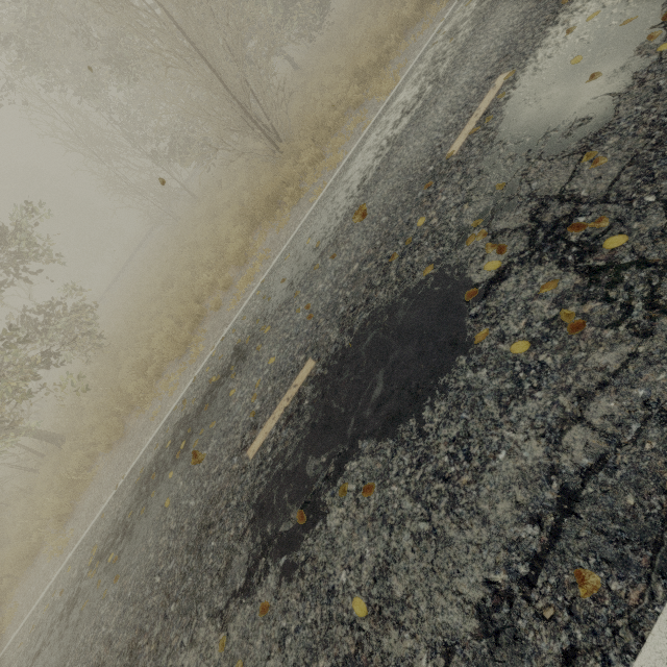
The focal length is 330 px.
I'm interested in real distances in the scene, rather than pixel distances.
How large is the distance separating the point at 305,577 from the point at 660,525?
8.50 feet

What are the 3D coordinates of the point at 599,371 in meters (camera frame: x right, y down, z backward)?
(1.84, 0.26, -2.31)

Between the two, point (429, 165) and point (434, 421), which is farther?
point (429, 165)

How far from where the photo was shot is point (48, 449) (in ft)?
42.3

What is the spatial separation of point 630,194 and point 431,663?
12.5 ft

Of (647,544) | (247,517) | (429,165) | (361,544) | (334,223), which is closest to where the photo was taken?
(647,544)

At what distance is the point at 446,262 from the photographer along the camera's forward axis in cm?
374

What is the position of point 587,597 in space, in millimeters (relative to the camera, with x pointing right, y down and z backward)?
(1407, 1465, -1850)

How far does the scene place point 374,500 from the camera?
2.91 meters

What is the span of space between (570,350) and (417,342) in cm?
132

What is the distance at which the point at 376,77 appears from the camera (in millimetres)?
9734

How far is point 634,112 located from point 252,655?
605cm

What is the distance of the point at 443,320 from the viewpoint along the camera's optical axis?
3369 millimetres

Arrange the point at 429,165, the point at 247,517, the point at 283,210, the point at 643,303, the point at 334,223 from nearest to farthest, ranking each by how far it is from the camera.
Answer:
the point at 643,303
the point at 247,517
the point at 429,165
the point at 334,223
the point at 283,210

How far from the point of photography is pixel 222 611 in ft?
11.1

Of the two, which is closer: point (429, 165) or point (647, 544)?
point (647, 544)

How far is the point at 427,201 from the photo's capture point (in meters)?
4.54

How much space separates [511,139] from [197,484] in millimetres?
6212

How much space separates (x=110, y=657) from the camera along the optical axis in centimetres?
420

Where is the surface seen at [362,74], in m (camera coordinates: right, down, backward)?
(0.88, -7.92, -10.20)

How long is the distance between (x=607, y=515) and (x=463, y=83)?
636 centimetres

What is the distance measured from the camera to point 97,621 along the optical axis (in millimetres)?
4824
